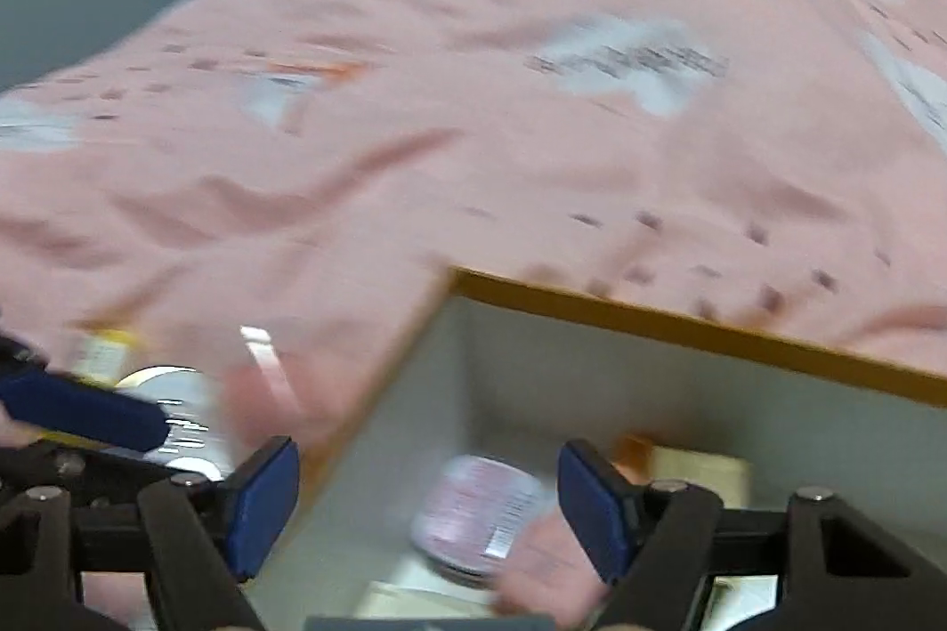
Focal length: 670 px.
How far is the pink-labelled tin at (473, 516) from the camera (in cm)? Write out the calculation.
Real span ≈ 6.3 cm
Endpoints: (436, 573), (508, 464)
Span in the image = √((508 − 436)² + (573 − 464)²) = 131 px
Depth = focal length × real span ÷ span in the image = 670 × 6.3 ÷ 131 = 32.2 cm
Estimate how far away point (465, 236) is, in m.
0.368
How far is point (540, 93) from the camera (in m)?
0.529
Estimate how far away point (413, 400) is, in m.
0.276
